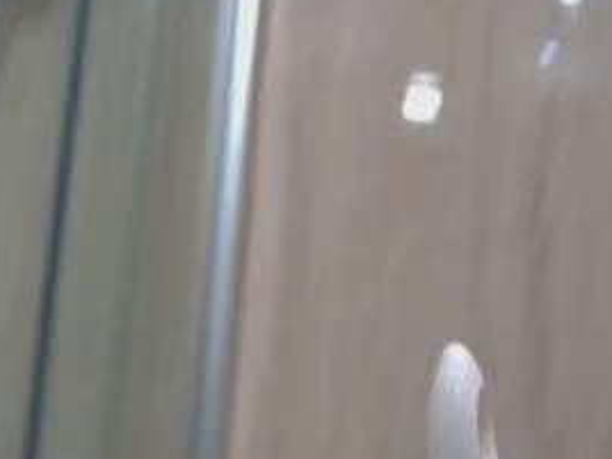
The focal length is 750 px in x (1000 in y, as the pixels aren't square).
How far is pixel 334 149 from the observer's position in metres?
0.93

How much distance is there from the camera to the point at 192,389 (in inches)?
32.20

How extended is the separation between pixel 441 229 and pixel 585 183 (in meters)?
0.18

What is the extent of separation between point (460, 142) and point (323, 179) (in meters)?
0.17

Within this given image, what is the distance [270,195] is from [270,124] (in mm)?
68

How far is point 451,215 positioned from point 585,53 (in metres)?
0.23

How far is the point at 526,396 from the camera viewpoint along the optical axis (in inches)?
33.26

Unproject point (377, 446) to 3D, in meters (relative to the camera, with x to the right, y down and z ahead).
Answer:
(0.083, 0.192, 0.858)

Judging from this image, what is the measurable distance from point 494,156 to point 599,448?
0.973 ft

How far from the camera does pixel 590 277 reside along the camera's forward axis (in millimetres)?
860

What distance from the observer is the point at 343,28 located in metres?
0.96

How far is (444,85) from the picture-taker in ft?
3.04

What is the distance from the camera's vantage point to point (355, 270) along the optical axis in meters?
0.90

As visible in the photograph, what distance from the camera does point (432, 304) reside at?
2.890ft

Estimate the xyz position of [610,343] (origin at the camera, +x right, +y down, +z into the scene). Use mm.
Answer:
(365, 101, 843)

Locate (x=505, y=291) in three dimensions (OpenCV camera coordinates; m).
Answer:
(0.240, 0.055, 0.871)

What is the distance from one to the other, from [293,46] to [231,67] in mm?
93

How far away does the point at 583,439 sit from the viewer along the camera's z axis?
827 millimetres
